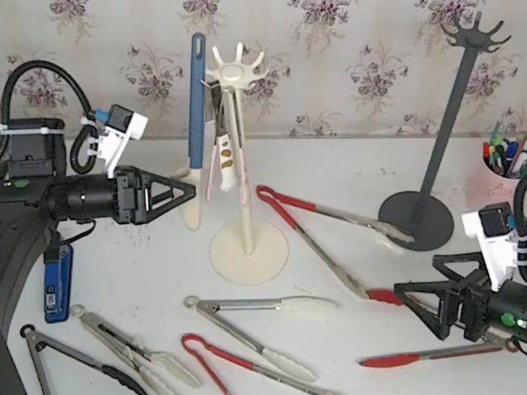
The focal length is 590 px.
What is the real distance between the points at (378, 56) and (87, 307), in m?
0.708
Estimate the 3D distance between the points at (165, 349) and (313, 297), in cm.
25.5
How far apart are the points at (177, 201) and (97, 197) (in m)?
0.098
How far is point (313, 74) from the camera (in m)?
1.164
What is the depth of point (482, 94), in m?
1.215
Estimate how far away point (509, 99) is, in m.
1.214
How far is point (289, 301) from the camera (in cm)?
95.9
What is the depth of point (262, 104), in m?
1.216
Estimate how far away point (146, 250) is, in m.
1.065
